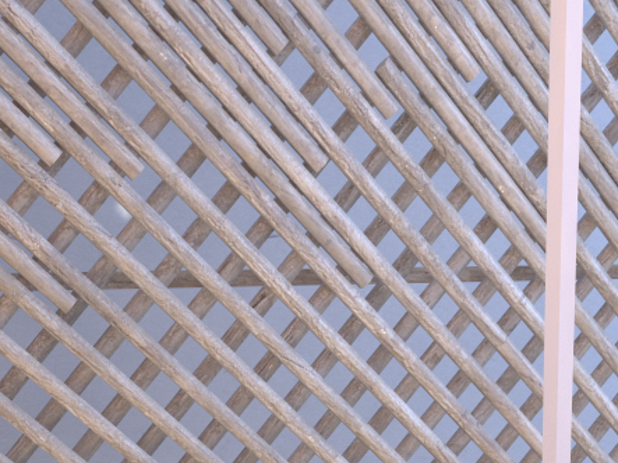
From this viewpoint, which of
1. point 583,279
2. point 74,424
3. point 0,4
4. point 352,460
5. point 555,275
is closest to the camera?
point 555,275

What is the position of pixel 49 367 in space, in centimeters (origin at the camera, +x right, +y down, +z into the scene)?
(-70, 35, 334)

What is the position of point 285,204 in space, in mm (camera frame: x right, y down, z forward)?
(-39, -39, 2224)

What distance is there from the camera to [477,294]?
240cm

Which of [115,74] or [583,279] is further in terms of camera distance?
[583,279]

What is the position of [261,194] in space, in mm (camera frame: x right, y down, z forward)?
(-79, -53, 2203)

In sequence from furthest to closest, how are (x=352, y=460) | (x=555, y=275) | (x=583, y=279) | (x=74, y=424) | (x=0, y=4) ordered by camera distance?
1. (x=74, y=424)
2. (x=583, y=279)
3. (x=352, y=460)
4. (x=0, y=4)
5. (x=555, y=275)

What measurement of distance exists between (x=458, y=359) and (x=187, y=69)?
663 millimetres

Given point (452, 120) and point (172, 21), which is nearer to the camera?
point (172, 21)

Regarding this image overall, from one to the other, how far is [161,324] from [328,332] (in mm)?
1263

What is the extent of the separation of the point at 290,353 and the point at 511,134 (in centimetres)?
61

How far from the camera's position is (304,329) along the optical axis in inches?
89.9

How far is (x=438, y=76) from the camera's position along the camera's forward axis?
7.61 ft

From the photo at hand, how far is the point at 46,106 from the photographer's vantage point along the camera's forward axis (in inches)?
82.7

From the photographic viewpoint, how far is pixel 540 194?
237cm

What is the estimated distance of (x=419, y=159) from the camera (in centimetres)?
358

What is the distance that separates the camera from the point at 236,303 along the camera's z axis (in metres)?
2.18

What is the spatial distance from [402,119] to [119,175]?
0.53 meters

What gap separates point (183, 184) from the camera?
2157 mm

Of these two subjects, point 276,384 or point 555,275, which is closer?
point 555,275

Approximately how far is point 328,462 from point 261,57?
664mm

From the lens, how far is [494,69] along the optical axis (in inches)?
92.5

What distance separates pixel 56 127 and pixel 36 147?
0.14ft
